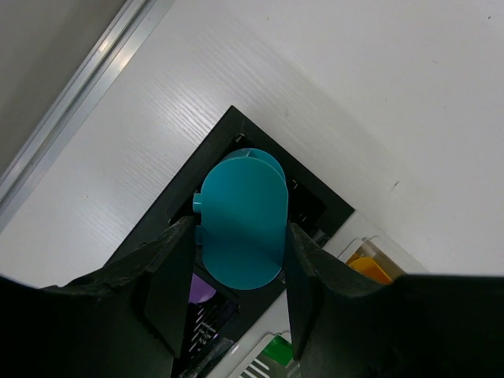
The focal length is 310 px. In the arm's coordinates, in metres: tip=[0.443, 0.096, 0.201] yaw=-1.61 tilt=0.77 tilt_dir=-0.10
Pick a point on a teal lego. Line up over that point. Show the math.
Teal lego: pixel (242, 221)
Going straight down, the gripper lands at: (239, 226)
Error right in the image ~ 0.001 m
Error up in the image ~ 0.003 m
Image right, in the arm's axes = (cos(yaw), sin(yaw)) = (cos(-1.61), sin(-1.61)) = (-0.039, -0.999)
Image up, in the arm's axes = (-sin(yaw), cos(yaw)) = (0.999, -0.039)
Move = error right * image right + error up * image up = 0.001 * (-0.039, -0.999) + 0.003 * (0.999, -0.039) = (0.003, -0.001) m
Target = tip + move = (0.443, 0.096) + (0.003, -0.001) = (0.446, 0.095) m
Distance to move = sqrt(0.003**2 + (-0.001)**2) = 0.003 m
Lined up before the move (within 0.02 m)? 0.003 < 0.02, so yes
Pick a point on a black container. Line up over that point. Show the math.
Black container: pixel (237, 118)
Going straight down, the gripper lands at: (239, 226)
Error right in the image ~ -0.001 m
Error up in the image ~ 0.057 m
Image right, in the arm's axes = (cos(yaw), sin(yaw)) = (cos(-1.61), sin(-1.61)) = (-0.039, -0.999)
Image up, in the arm's axes = (-sin(yaw), cos(yaw)) = (0.999, -0.039)
Move = error right * image right + error up * image up = -0.001 * (-0.039, -0.999) + 0.057 * (0.999, -0.039) = (0.057, -0.001) m
Target = tip + move = (0.443, 0.096) + (0.057, -0.001) = (0.500, 0.095) m
Distance to move = sqrt(0.057**2 + (-0.001)**2) = 0.057 m
Lined up before the move (within 0.02 m)? 0.057 >= 0.02, so no
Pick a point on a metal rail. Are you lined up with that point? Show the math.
Metal rail: pixel (72, 118)
Going straight down, the gripper lands at: (239, 226)
Error right in the image ~ -0.175 m
Error up in the image ~ 0.072 m
Image right, in the arm's axes = (cos(yaw), sin(yaw)) = (cos(-1.61), sin(-1.61)) = (-0.039, -0.999)
Image up, in the arm's axes = (-sin(yaw), cos(yaw)) = (0.999, -0.039)
Move = error right * image right + error up * image up = -0.175 * (-0.039, -0.999) + 0.072 * (0.999, -0.039) = (0.079, 0.172) m
Target = tip + move = (0.443, 0.096) + (0.079, 0.172) = (0.522, 0.268) m
Distance to move = sqrt(0.079**2 + 0.172**2) = 0.189 m
Lined up (within 0.02 m)? 0.189 >= 0.02, so no
